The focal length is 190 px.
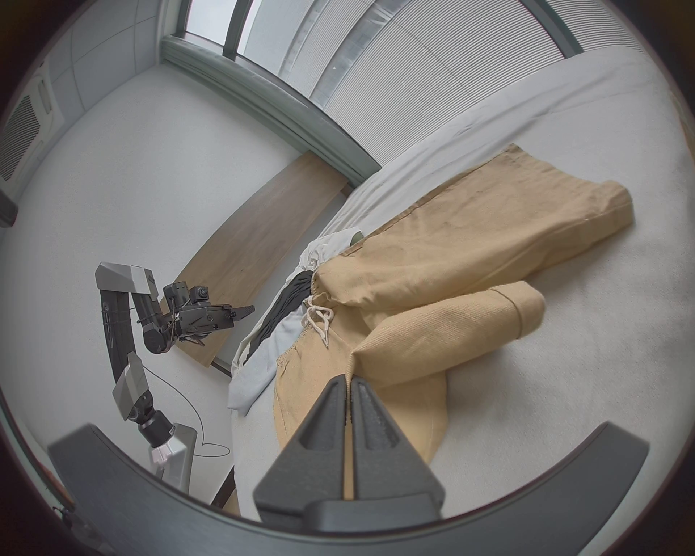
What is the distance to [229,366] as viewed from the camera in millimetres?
829

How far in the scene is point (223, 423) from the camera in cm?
75.7

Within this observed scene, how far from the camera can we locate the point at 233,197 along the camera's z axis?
96.4cm

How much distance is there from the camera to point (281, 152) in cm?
117.3

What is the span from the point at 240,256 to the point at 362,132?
1.114m

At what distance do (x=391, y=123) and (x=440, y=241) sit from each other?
1.170m

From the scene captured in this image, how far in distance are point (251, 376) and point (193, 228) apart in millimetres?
901

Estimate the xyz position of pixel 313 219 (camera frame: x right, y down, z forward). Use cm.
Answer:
(-21.3, -37.4, 115.0)

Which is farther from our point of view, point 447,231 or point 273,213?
point 273,213

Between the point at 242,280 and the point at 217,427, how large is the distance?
849 millimetres

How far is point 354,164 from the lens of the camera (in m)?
1.182

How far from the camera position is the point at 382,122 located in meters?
0.957

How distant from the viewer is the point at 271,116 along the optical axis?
1026 mm

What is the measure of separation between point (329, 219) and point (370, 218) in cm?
78.7

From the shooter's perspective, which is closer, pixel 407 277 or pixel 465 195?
pixel 407 277

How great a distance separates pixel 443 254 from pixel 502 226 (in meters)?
0.071

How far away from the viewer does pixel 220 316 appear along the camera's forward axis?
0.325 m

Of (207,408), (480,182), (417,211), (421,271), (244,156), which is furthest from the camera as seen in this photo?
(244,156)

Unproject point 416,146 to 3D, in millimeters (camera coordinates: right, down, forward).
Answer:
(354, -675, 796)

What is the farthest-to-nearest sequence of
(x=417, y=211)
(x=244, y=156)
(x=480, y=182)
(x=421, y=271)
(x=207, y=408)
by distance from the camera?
(x=244, y=156) → (x=207, y=408) → (x=417, y=211) → (x=480, y=182) → (x=421, y=271)

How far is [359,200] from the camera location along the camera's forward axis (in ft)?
2.844

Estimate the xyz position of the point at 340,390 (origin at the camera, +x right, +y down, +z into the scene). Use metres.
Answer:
(-0.003, 0.048, 0.073)

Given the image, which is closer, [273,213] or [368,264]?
[368,264]
